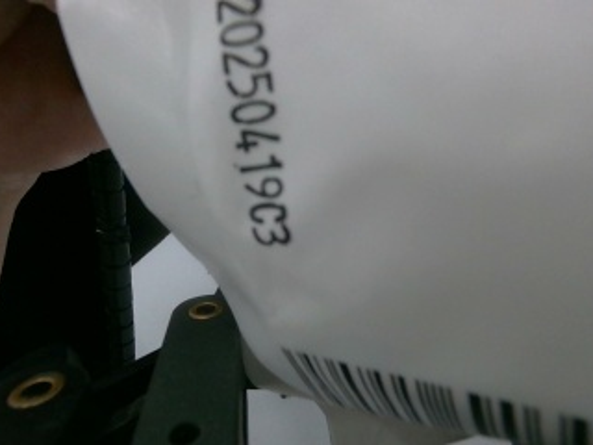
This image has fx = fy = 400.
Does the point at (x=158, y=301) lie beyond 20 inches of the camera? Nope.
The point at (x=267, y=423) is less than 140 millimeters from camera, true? Nope.
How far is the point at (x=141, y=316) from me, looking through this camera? 33 centimeters.
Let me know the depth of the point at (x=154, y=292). 35 centimeters.
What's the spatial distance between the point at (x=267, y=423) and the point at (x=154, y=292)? 18 centimeters.
